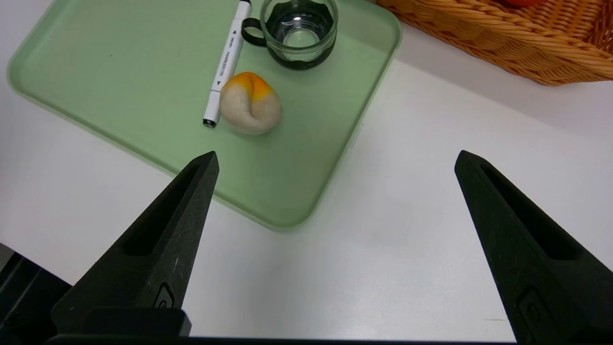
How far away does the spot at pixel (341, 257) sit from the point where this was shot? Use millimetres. 305mm
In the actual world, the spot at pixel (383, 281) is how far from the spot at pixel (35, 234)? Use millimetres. 357mm
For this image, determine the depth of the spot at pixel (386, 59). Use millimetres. 344mm
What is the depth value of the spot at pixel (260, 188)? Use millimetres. 320mm
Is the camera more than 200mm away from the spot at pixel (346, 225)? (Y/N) Y
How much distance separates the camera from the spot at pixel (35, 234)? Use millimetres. 318mm
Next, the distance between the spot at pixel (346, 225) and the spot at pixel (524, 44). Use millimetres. 225mm
